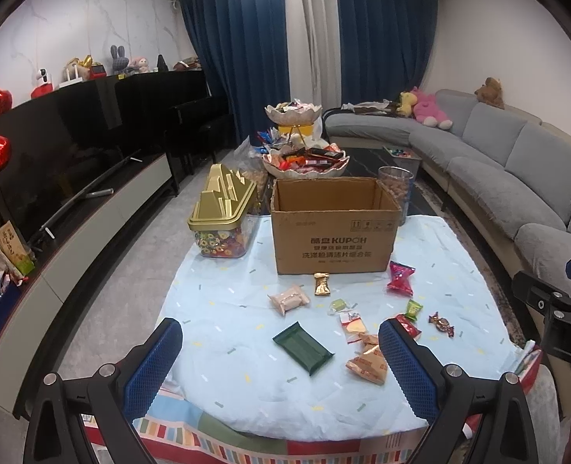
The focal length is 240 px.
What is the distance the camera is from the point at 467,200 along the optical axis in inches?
42.89

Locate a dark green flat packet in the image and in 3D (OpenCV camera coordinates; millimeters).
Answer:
(303,348), at (29, 183, 348)

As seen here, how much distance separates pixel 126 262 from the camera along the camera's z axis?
1.211 metres

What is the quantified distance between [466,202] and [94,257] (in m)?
2.102

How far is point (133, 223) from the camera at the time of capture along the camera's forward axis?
52.22 inches

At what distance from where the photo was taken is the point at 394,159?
1.722 meters

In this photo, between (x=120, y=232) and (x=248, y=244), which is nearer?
(x=248, y=244)

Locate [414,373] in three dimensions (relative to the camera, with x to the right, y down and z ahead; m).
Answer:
(0.048, 0.051, 0.068)

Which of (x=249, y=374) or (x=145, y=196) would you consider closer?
(x=249, y=374)

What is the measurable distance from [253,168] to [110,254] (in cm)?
107.7

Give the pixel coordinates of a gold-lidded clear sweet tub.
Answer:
(221, 217)

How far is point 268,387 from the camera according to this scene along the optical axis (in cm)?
30.1

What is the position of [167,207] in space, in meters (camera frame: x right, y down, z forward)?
(-0.922, -0.203, 1.713)

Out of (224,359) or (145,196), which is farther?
(145,196)

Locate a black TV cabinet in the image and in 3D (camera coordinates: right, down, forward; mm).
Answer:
(118, 187), at (-1006, -290, 1187)

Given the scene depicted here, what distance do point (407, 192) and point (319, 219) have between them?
0.317 m

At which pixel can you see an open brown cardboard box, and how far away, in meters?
(334, 225), 0.413 meters

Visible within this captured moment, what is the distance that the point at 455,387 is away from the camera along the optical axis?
0.051 metres

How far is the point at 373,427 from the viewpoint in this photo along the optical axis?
23.3 centimetres

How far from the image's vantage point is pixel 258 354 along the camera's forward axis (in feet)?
1.146

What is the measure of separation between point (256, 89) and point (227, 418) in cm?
289.3
